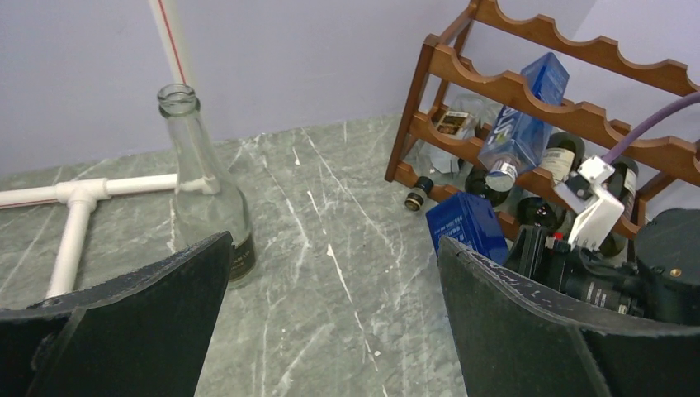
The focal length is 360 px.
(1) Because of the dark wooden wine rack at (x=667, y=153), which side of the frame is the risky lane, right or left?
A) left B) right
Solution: B
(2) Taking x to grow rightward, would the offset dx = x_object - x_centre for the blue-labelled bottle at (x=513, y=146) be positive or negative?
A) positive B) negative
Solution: A
